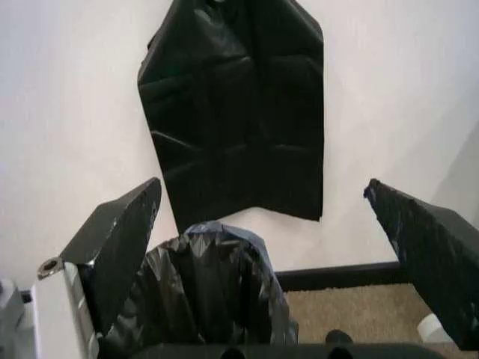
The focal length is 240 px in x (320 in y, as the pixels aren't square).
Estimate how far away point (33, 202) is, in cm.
56.6
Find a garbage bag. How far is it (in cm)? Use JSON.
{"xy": [230, 76], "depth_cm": 40.4}
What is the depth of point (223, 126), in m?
0.44
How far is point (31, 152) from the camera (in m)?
0.51
